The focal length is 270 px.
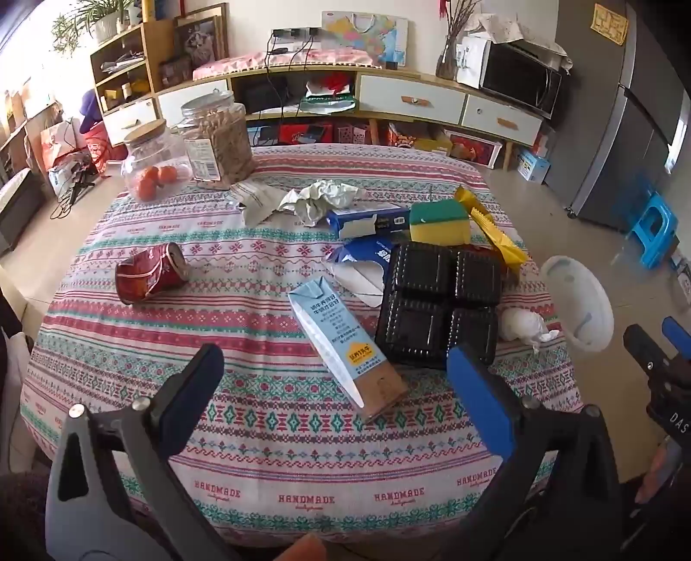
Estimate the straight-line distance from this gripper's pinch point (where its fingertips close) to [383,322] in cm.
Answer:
10.2

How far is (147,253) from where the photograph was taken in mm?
254

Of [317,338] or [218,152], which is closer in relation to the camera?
[317,338]

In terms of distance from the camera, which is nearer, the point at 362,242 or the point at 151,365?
the point at 151,365

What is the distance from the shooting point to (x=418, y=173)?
1.429ft

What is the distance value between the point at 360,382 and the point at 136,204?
47.6 cm

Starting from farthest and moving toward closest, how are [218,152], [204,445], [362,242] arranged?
[218,152] > [362,242] > [204,445]

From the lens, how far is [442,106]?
3.066 feet

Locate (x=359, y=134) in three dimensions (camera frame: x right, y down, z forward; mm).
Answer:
(122, -647, 1138)

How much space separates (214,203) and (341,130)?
0.975 metres

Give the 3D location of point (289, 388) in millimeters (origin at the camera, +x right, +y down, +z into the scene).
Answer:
(-39, 100, 210)

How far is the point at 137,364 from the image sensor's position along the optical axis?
20.4 cm

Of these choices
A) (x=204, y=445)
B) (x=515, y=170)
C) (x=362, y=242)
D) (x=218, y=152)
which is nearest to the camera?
(x=204, y=445)

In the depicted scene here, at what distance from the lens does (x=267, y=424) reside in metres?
0.187

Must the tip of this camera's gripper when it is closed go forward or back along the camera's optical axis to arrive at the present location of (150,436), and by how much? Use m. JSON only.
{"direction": "back", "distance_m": 0.080}

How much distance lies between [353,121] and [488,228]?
110.1 centimetres

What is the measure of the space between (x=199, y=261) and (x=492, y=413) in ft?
1.045

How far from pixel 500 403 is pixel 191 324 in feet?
0.867

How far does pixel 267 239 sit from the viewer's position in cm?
31.7

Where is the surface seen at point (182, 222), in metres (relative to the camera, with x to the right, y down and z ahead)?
(-0.222, -0.073, 0.340)

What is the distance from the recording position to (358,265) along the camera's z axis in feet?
0.984

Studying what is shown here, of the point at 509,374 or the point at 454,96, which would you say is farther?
the point at 454,96

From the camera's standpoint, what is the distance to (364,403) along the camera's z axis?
0.520 feet

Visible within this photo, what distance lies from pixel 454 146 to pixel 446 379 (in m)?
1.269

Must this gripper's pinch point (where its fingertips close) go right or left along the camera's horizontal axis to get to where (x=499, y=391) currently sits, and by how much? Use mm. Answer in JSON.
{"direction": "right", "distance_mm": 56}

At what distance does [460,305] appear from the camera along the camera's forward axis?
21.3cm

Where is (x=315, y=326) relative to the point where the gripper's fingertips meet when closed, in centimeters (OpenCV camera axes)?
(-1.4, 0.7, 6.8)
